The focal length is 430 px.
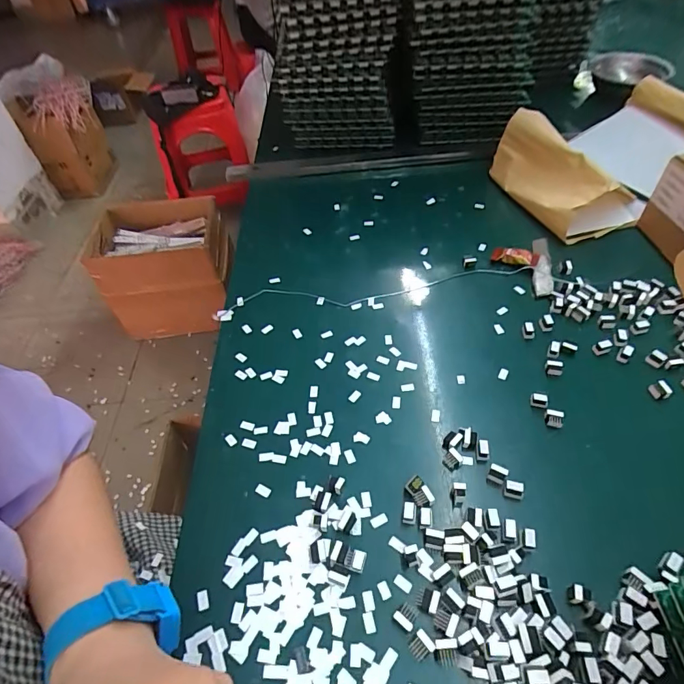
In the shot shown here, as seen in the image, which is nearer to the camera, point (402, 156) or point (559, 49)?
point (402, 156)

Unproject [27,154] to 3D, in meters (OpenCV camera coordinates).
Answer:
(-1.152, -0.686, 1.576)

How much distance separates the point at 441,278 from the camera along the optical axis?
1.556 ft

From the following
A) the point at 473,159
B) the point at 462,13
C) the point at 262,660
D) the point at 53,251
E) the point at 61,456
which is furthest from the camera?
the point at 53,251

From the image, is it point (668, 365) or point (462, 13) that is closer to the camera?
point (668, 365)

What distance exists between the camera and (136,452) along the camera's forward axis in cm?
113.1

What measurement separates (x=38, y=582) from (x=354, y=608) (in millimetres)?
190

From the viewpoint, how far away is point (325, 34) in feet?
1.752

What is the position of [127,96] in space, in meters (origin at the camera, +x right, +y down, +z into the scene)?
(-1.009, -1.156, 2.021)

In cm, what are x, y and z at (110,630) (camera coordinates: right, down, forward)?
(-11.7, 14.6, 21.7)

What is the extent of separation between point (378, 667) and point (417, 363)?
0.229 m

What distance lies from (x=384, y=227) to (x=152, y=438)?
91.4cm

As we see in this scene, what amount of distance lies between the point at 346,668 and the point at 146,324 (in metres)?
1.239

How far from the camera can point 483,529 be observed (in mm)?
295

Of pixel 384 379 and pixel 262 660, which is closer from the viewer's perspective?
pixel 262 660

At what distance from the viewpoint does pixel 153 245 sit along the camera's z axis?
4.029ft

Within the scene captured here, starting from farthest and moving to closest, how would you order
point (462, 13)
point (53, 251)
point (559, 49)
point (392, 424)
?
point (53, 251) > point (559, 49) > point (462, 13) > point (392, 424)

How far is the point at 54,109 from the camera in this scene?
4.978 ft

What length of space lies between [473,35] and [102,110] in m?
2.198

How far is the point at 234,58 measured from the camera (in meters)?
1.660

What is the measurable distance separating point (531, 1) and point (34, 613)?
2.584 ft

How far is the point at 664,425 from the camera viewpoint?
1.137 feet

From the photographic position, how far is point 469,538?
0.291 metres
